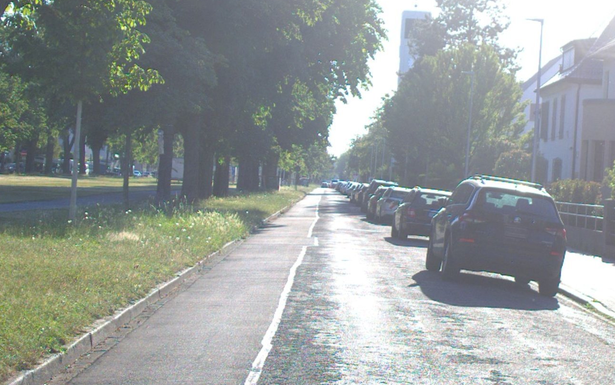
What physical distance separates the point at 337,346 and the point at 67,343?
122 inches

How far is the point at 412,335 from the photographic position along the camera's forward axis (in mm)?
17034

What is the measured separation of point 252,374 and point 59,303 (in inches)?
142

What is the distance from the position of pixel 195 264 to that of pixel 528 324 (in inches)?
358

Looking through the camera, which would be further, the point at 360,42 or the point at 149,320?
the point at 360,42

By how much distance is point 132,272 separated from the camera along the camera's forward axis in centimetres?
2228

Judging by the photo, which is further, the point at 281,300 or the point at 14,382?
the point at 281,300

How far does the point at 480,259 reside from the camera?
24.8 metres

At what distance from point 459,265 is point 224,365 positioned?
11.9 meters

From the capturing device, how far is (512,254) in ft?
81.2

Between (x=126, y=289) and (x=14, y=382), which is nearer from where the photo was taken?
(x=14, y=382)

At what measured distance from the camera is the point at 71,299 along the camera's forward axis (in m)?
17.5

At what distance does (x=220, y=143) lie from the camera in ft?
221

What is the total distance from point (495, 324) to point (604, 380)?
5.10 metres

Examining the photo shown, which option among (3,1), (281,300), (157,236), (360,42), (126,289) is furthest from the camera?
(360,42)

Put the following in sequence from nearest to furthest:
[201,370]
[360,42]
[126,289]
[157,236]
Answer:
[201,370] < [126,289] < [157,236] < [360,42]

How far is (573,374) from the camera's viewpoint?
14.2 meters

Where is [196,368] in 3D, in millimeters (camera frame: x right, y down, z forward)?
(-930, 1459, 13630)

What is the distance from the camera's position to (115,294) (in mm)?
19046

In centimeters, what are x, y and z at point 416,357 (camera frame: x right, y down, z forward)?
(99, 149, 1494)

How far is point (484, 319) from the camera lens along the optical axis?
19.5 metres

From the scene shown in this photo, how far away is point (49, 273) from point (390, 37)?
52438mm

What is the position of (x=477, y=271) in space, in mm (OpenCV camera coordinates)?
(2641, 1216, 25339)
